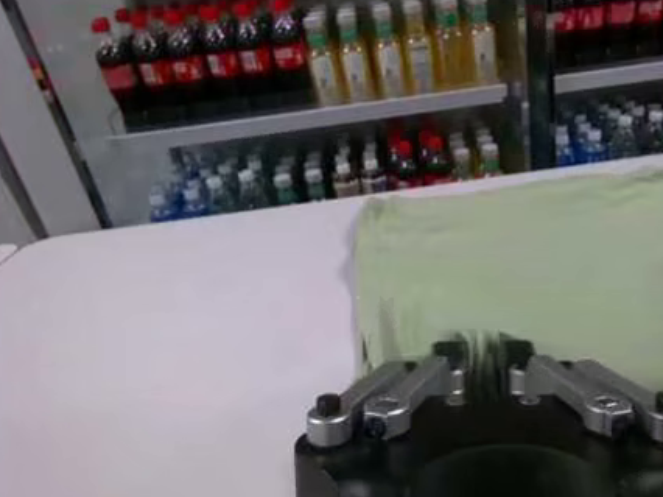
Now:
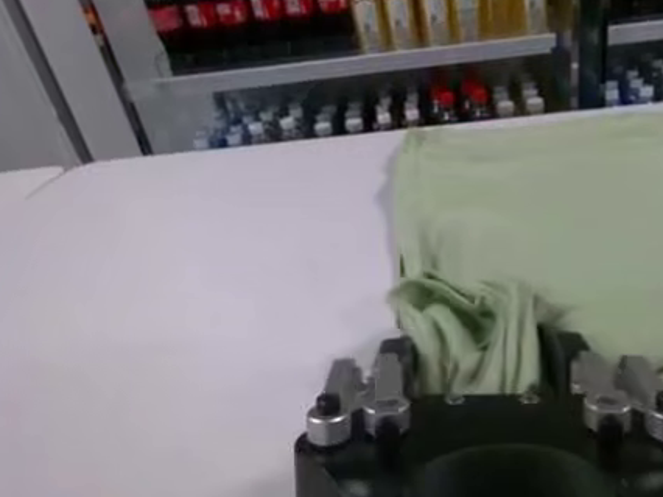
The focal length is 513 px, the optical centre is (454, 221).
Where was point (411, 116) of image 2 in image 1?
[370, 165]
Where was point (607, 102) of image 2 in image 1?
[558, 145]
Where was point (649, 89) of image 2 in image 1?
[597, 133]
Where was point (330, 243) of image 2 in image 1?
[294, 316]
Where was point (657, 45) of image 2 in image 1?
[602, 91]
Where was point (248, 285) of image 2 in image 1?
[214, 364]
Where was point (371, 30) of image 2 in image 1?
[328, 85]
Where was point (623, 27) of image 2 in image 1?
[568, 76]
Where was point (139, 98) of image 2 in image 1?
[91, 156]
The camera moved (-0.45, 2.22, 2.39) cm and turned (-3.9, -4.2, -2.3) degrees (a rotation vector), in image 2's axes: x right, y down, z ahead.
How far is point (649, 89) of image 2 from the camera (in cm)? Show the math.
In image 1: (597, 133)
Lens distortion: small
Corrected for the turn = (597, 133) rotated by (3.9, 4.2, 2.3) degrees = (645, 101)
Parallax in y = 101 − 89 = 12 px
Pixels from centre = 101 − 221 = -120 px
Depth = (focal length × move down − pixels from centre × move ahead) / parallax = (513 × 2.22 − (-120) × 2.39) / 12 = (1138.86 − (-286.8)) / 12 = 1425.66 / 12 = 118.8 cm
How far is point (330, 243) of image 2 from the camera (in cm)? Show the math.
In image 1: (294, 316)
Lens distortion: small
Corrected for the turn = (294, 316) rotated by (3.9, 4.2, 2.3) degrees = (333, 273)
Parallax in y = 273 − 243 = 30 px
Pixels from centre = 273 − 221 = 52 px
Depth = (focal length × move down − pixels from centre × move ahead) / parallax = (513 × 2.22 − 52 × 2.39) / 30 = (1138.86 − 124.28) / 30 = 1014.58 / 30 = 33.8 cm
